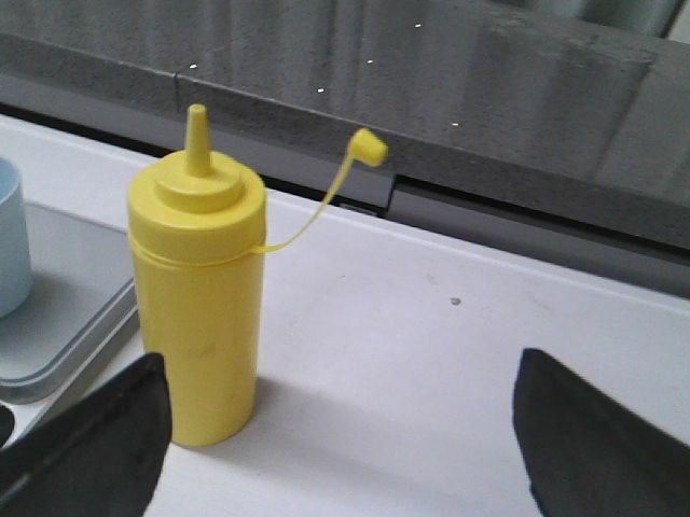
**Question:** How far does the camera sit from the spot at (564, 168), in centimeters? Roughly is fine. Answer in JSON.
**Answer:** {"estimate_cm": 46}

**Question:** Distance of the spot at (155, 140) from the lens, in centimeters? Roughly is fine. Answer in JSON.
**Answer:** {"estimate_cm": 57}

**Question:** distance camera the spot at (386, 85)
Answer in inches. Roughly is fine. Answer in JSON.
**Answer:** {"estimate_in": 22}

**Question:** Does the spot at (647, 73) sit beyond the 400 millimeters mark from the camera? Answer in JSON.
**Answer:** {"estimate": true}

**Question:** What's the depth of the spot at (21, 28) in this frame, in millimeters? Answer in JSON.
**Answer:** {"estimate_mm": 529}

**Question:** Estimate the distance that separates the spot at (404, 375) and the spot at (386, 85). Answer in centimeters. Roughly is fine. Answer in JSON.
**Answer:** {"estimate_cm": 31}

